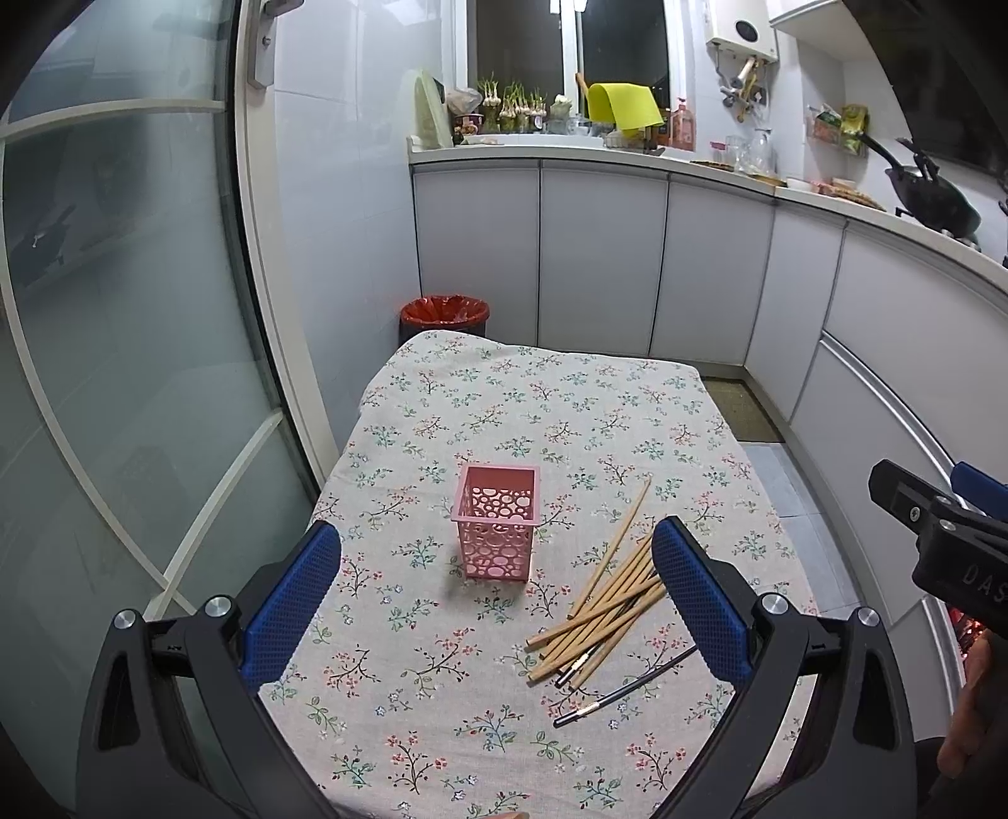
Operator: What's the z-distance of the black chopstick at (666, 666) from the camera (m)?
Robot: 0.28 m.
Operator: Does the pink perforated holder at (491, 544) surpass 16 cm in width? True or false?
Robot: False.
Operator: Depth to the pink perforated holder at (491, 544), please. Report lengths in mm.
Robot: 349 mm.
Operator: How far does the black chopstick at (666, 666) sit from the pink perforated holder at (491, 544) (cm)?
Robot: 21 cm.
